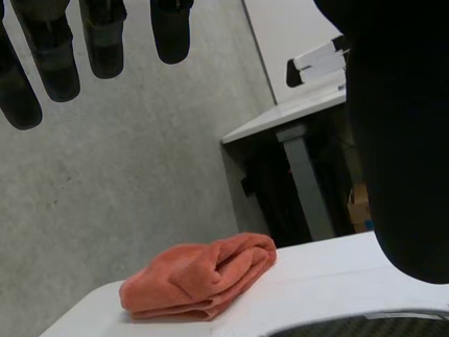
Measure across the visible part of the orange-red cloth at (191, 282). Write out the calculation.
Real span ≈ 23.3 cm
Opposite edges: (120, 296), (268, 268)
Span in the image = √((268 - 120)² + (296 - 268)²) = 151 px
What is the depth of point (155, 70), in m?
1.380
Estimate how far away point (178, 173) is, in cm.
136.2
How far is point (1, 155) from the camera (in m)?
0.783
